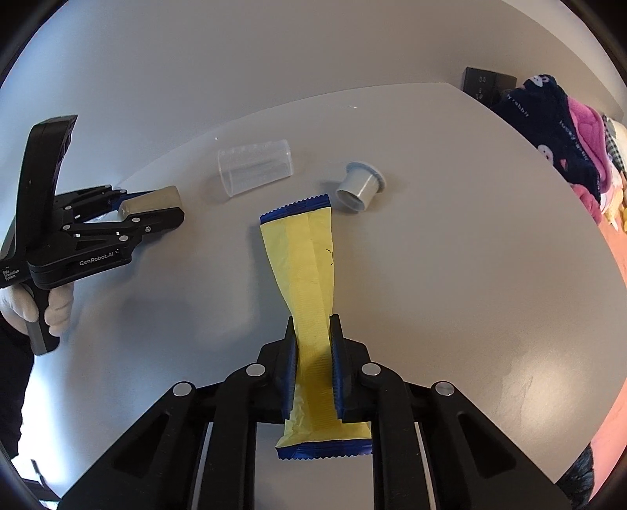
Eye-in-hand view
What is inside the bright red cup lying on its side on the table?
The cup lying on its side is clear, not red, and it looks empty.
Which has the lower depth value, the small grey capsule @ (361, 186) or the point at (245, 186)? Reply in plain English.
The small grey capsule @ (361, 186), I think.
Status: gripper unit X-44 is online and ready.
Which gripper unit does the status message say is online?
Unit X-44
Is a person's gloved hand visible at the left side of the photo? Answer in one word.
Yes
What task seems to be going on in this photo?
A gripper seems to be picking up a long, thin packet from a table.
